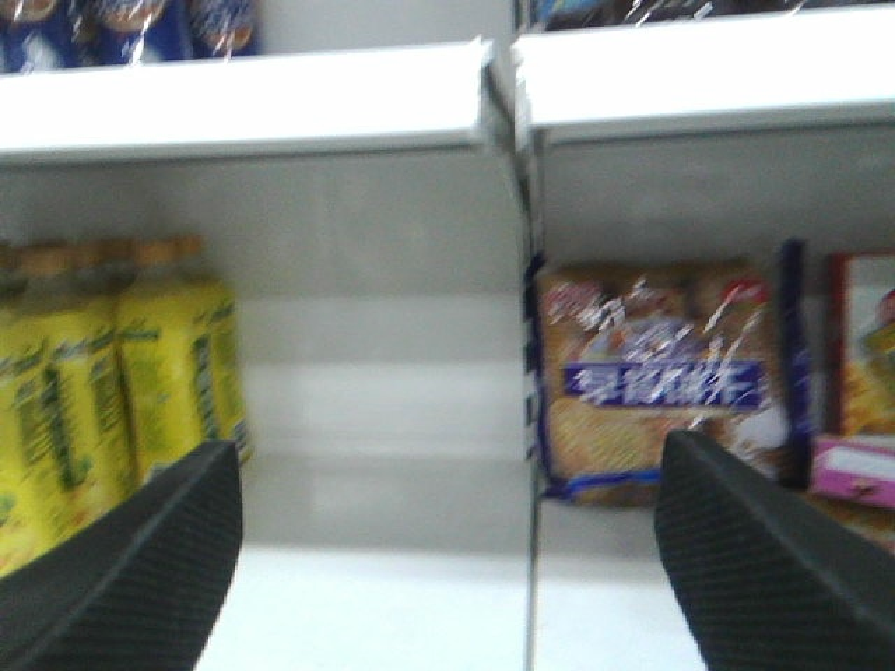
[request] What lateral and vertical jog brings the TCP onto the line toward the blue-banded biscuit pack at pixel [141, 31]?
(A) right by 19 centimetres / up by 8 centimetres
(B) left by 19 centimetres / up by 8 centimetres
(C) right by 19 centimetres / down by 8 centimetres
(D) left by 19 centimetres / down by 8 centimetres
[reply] B
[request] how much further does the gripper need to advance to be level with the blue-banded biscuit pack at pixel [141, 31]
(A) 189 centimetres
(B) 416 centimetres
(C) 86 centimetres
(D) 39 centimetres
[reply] D
